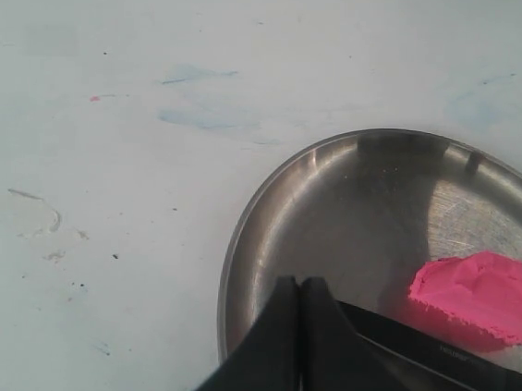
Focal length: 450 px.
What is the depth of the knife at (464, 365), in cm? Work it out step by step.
Actual size ≈ 1.6 cm
Endpoints: (457, 384), (470, 354)
Apparent size = √((470 - 457)² + (384 - 354)²) = 33 px
Distance from the camera = focal length × actual size / apparent size = 450 × 1.6 / 33 = 21.8 cm
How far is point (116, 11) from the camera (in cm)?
33.5
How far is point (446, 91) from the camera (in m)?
0.386
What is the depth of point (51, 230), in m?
0.232
